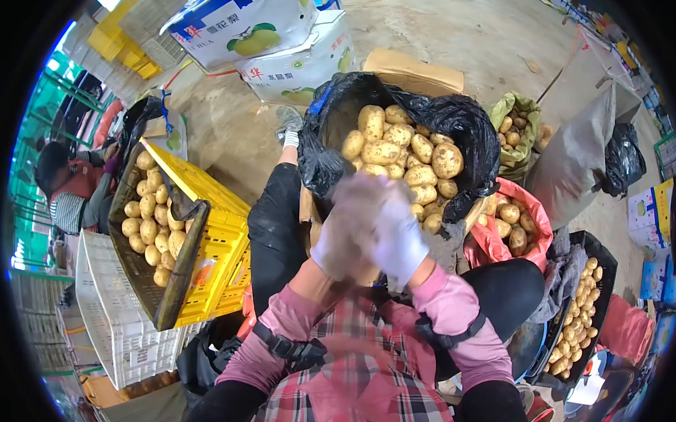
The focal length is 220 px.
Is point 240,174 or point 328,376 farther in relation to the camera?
point 240,174

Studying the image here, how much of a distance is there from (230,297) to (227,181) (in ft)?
1.721

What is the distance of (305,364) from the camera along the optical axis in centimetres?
30.9

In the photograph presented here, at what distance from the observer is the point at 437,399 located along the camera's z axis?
187 millimetres

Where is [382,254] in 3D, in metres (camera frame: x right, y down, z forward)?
(0.056, 0.055, 0.274)

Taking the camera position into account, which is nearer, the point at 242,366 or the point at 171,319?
the point at 242,366

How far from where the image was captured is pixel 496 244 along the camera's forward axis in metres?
0.493

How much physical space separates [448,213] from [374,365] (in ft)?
1.172

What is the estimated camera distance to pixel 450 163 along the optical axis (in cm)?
54.4

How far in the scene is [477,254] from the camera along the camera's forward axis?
2.111 ft

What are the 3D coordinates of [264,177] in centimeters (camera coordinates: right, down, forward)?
(-32.7, -15.1, 95.0)

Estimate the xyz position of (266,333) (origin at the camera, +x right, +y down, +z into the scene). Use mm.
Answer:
(-111, 183, 290)

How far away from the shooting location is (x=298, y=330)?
299 millimetres

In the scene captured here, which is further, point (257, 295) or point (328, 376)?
point (257, 295)

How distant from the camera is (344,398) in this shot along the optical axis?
187 mm

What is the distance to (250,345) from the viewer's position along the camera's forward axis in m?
0.285

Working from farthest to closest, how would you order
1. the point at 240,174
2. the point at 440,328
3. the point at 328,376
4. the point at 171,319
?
the point at 240,174, the point at 171,319, the point at 440,328, the point at 328,376

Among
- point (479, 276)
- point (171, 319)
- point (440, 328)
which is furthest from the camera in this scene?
point (171, 319)

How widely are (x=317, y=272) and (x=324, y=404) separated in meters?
0.190

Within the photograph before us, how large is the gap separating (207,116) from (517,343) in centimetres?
190.6

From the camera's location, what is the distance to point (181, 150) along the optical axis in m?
0.996

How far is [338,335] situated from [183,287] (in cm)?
39.6

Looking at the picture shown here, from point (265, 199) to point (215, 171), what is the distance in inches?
23.82
